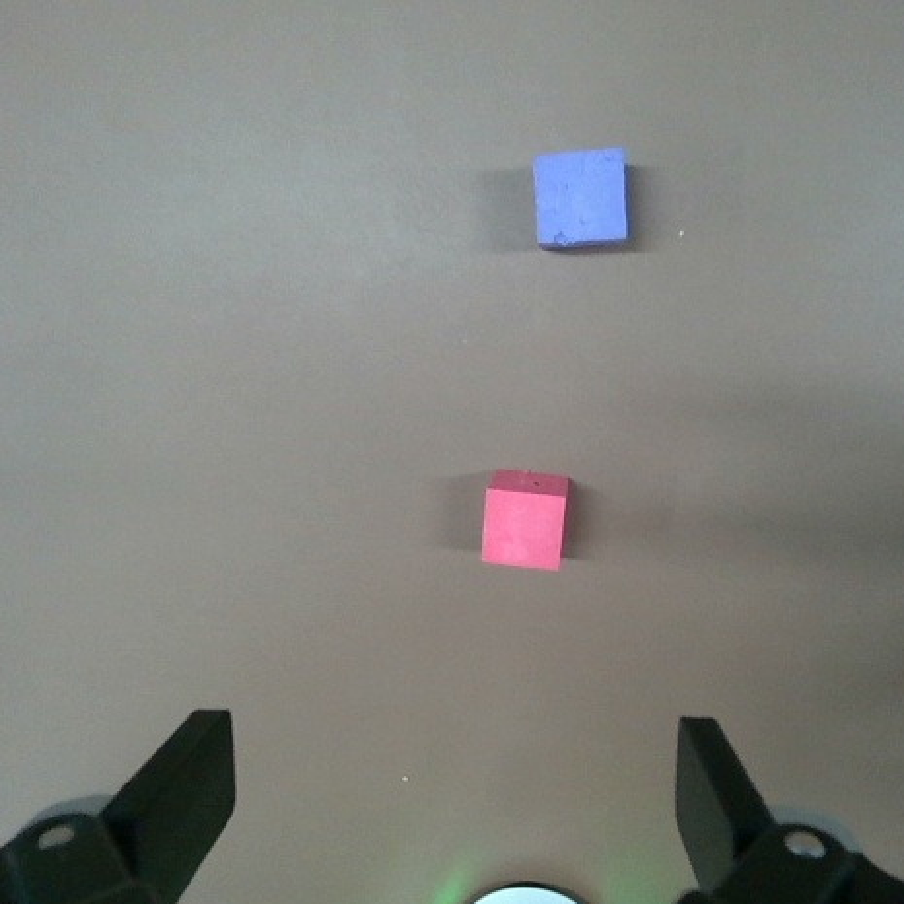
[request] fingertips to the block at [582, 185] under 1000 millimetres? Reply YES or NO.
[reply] YES
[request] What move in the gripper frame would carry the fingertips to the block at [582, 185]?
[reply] 62 millimetres right / 225 millimetres up / 360 millimetres forward
